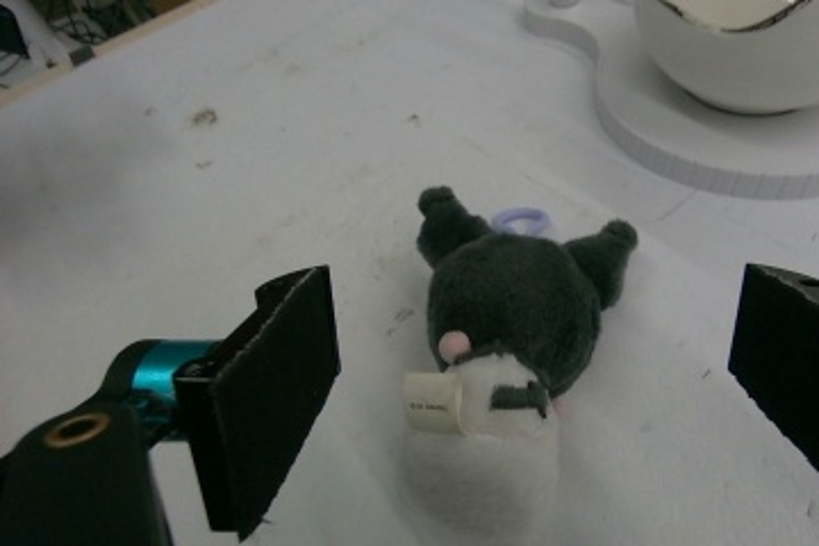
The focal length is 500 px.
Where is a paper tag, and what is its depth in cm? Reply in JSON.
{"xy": [433, 390], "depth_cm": 13.3}
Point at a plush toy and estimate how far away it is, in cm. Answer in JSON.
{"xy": [524, 290], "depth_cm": 15.9}
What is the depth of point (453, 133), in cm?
29.4
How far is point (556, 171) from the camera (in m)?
0.263
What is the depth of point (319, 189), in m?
0.280
